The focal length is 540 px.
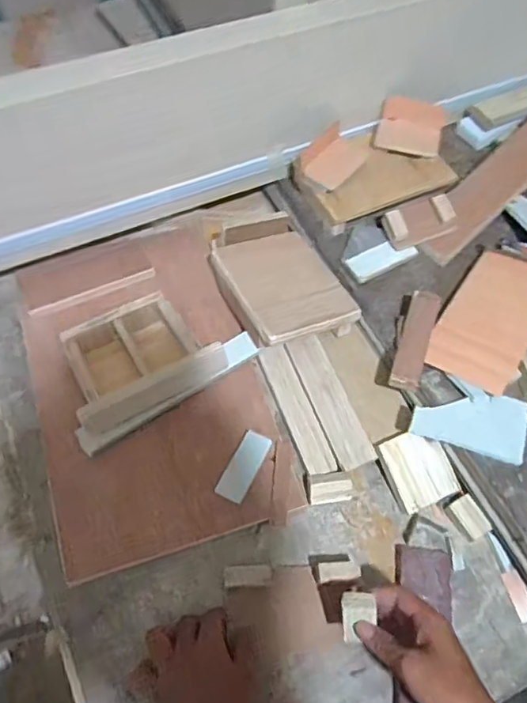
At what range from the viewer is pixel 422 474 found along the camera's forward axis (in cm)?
57.6

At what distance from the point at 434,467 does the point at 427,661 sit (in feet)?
0.70

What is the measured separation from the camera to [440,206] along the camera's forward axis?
0.67 m

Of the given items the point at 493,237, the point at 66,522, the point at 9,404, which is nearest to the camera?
the point at 66,522

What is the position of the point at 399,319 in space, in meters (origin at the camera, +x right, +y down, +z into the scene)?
(0.160, -0.038, 0.636)

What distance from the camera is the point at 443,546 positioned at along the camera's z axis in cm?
55.8

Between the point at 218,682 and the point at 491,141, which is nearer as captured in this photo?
the point at 218,682

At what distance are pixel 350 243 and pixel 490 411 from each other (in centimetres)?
26.9

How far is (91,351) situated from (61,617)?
27.9cm

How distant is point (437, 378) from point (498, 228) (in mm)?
256

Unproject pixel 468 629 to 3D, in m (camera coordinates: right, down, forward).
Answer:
(0.203, 0.277, 0.523)

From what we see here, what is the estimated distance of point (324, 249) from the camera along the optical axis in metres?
0.70

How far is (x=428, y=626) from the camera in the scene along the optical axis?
16.96 inches

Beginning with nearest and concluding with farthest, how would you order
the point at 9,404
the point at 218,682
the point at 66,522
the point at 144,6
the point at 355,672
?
the point at 218,682, the point at 355,672, the point at 66,522, the point at 9,404, the point at 144,6

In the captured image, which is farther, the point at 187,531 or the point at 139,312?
the point at 139,312

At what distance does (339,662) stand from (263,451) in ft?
0.72

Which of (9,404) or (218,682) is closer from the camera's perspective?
(218,682)

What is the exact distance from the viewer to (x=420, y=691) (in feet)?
1.30

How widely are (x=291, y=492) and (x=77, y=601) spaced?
0.24 m

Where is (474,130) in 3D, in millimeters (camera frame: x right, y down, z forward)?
(306, -321, 795)

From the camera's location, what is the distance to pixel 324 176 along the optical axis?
2.227ft

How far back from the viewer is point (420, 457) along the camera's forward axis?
581 millimetres

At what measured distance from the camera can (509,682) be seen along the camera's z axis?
0.50 meters
